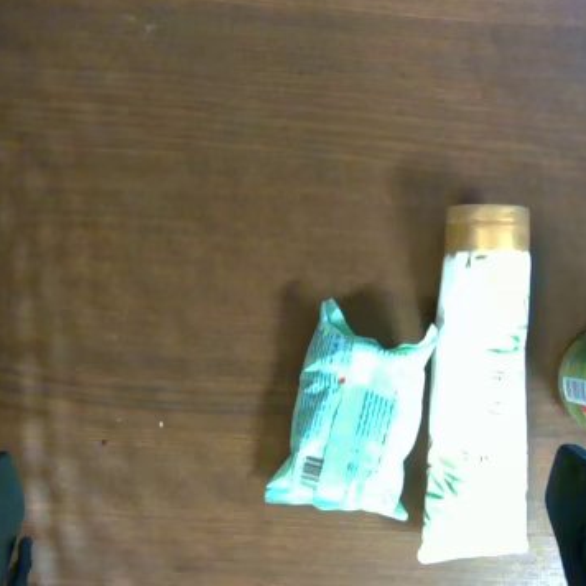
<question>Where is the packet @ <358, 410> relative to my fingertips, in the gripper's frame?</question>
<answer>right: 0.041 m, down: 0.126 m, forward: 0.176 m</answer>
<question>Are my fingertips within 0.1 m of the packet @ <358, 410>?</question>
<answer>no</answer>
